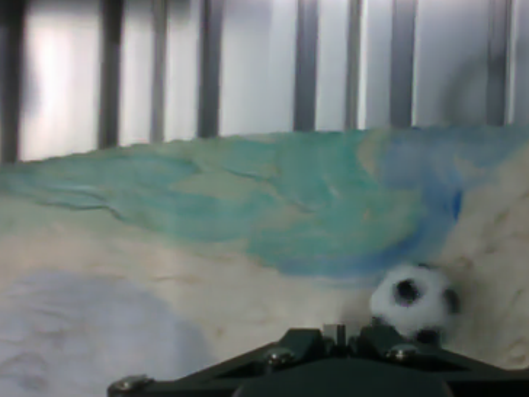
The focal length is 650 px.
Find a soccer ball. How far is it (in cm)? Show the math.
Position in the image: (414, 297)
Endpoints: (379, 285), (455, 317)
Size in pixels = sqrt((455 - 379)^2 + (317 - 285)^2) = 82 px
Physical size: about 3.3 cm
Distance from the camera = focal length * physical size / size in pixels = 650 * 3.3 / 82 = 26.2 cm
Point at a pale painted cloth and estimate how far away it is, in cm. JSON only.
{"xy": [95, 268], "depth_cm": 25.4}
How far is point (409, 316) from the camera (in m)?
0.256
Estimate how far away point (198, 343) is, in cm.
25.6
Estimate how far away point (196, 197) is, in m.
0.255
